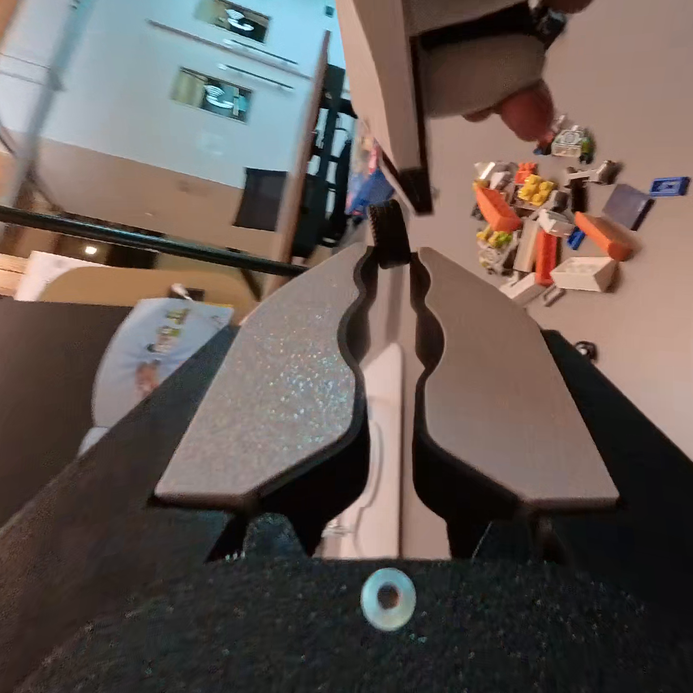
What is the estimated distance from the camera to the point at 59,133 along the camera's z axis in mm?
4517

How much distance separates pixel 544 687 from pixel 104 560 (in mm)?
51

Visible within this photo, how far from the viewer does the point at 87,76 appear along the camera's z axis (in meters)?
4.609

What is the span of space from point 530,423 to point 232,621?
0.049 metres

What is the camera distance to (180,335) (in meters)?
0.460

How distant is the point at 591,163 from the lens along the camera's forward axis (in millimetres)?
226

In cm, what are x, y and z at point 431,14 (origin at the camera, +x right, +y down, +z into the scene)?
(2.0, -7.8, 9.5)

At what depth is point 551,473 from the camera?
67 millimetres

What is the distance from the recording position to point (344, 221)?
262.1 centimetres

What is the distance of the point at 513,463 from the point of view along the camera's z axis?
68 mm

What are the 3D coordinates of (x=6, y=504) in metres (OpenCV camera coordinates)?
(-0.291, 0.131, 0.463)

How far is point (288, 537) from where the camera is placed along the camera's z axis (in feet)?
0.206

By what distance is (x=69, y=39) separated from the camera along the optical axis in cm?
439.5

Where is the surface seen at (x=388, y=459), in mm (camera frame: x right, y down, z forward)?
(46, 101, 447)
